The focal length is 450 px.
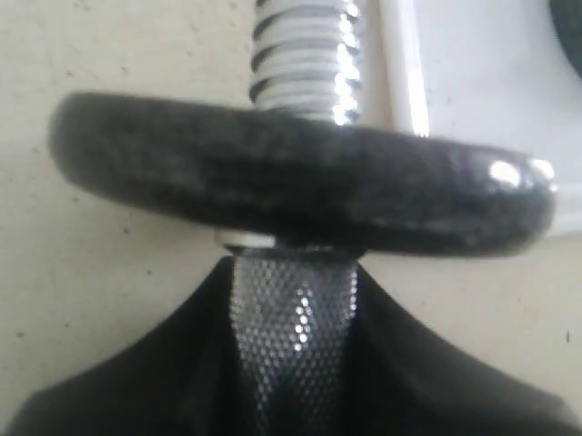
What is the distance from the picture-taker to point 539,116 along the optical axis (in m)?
0.193

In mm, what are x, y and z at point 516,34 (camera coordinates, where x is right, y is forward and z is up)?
(97, 194, 70)

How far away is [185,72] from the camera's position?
0.494ft

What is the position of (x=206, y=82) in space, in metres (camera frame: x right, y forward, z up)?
(-0.028, 0.152, 0.039)

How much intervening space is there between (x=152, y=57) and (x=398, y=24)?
0.304ft

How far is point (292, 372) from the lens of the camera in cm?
8.9

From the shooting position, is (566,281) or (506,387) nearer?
(506,387)

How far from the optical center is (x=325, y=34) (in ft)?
0.294

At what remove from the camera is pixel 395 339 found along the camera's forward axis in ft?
0.275

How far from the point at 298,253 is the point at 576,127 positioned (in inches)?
6.61

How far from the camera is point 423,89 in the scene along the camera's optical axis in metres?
0.175

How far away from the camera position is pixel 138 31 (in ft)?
0.483

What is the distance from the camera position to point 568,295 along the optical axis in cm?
19.2

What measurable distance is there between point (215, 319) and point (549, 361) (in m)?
0.159

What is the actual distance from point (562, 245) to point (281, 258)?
156mm

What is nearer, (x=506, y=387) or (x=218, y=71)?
(x=506, y=387)

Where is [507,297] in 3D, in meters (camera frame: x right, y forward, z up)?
(0.088, 0.181, -0.040)

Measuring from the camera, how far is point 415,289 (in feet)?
0.546

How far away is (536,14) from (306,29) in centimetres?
15.9

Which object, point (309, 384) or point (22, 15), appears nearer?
point (309, 384)

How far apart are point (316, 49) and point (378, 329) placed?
0.057 meters

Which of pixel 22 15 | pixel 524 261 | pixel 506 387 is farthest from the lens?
pixel 524 261

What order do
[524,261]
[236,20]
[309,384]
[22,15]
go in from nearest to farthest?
[309,384], [22,15], [236,20], [524,261]
